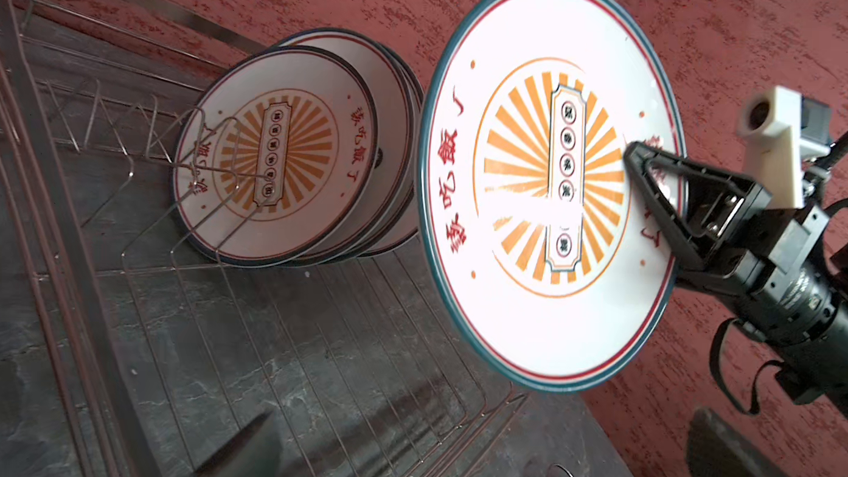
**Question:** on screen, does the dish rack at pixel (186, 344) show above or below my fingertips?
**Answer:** above

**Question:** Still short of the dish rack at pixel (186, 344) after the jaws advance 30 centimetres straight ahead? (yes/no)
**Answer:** no

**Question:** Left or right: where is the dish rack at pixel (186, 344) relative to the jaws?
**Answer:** left

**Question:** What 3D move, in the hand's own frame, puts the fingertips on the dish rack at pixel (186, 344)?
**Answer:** left: 20.1 centimetres; down: 12.2 centimetres; forward: 15.1 centimetres

